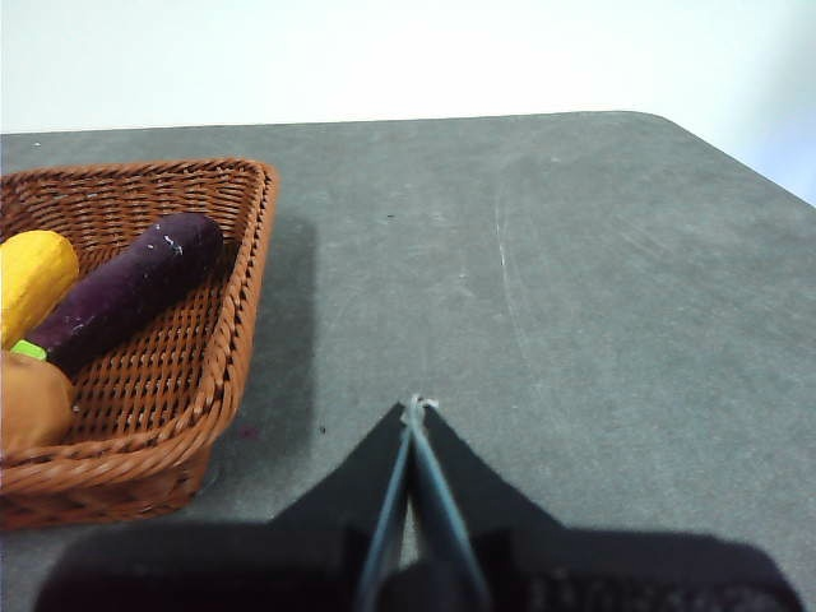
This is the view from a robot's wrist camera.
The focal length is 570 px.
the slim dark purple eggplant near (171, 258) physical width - 3.8 cm
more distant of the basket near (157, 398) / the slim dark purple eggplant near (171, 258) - the slim dark purple eggplant
